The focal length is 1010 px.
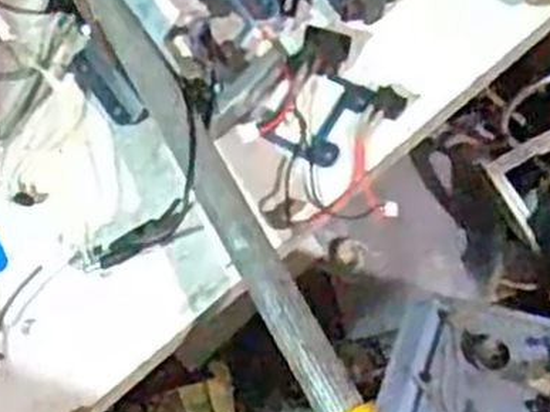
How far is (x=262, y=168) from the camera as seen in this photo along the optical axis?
63.4 centimetres

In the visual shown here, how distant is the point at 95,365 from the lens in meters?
0.59

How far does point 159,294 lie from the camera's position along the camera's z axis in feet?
1.99

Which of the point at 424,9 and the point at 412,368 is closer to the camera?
the point at 424,9

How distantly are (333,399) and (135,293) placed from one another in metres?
0.15

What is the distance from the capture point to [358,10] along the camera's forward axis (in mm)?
675

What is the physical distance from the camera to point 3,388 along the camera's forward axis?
583 millimetres

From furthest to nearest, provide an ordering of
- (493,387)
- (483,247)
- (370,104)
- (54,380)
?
(483,247)
(493,387)
(370,104)
(54,380)

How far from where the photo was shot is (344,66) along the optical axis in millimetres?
662

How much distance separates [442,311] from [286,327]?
440 millimetres

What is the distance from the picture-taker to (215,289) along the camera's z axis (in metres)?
0.61

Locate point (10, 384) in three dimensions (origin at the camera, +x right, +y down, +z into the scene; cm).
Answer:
(-15.6, 10.5, 58.4)

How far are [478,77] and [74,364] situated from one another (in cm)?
31.6

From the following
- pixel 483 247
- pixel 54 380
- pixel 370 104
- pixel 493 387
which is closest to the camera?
pixel 54 380

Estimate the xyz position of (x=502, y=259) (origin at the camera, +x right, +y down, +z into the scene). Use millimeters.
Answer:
(296, 70, 1332)

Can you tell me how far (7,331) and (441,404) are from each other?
17.97 inches

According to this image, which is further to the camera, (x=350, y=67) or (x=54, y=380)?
(x=350, y=67)

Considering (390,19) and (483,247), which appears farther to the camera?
(483,247)

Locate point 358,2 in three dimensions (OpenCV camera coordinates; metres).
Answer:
(0.055, -0.135, 0.674)

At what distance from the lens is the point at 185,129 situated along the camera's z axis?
0.60m

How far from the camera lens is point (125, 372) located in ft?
1.94

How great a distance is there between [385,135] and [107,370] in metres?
0.23

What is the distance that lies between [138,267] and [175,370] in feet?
2.16
